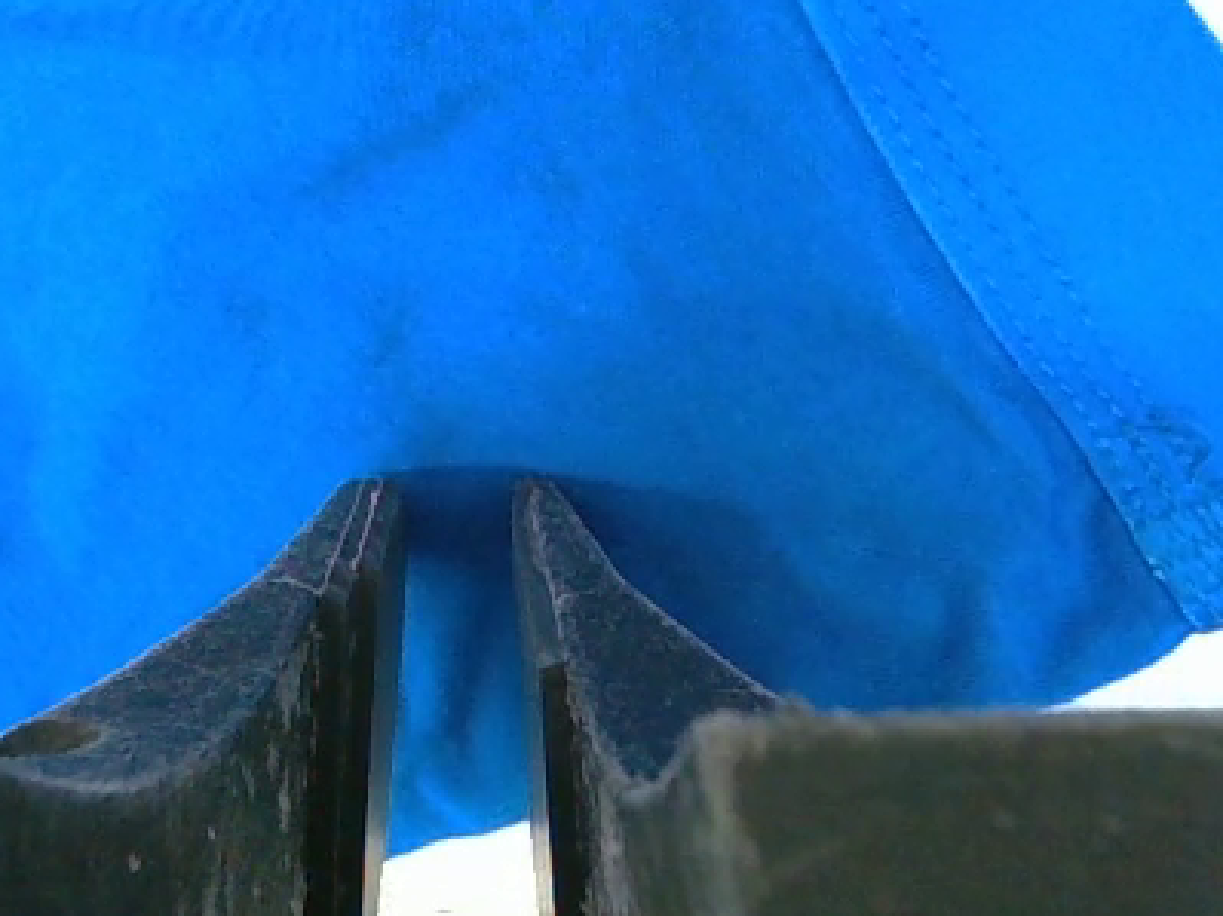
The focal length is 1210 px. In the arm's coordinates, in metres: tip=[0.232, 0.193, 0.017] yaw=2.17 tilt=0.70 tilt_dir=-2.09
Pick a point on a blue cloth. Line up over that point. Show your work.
Blue cloth: at (234, 59)
Spot straight below the gripper: (471, 503)
Offset right in the image ~ -0.029 m
Offset up in the image ~ 0.055 m
Image right, in the arm's axes = (cos(yaw), sin(yaw)) = (cos(2.17), sin(2.17)) = (-0.564, 0.826)
Image up, in the arm's axes = (-sin(yaw), cos(yaw)) = (-0.826, -0.564)
Move = offset right * image right + offset up * image up = -0.029 * (-0.564, 0.826) + 0.055 * (-0.826, -0.564) = (-0.029, -0.055) m
New position = tip + move = (0.232, 0.193) + (-0.029, -0.055) = (0.203, 0.138) m
Length of the move = sqrt((-0.029)**2 + (-0.055)**2) = 0.062 m
Already lined up (within 0.02 m)? 0.062 >= 0.02, so no
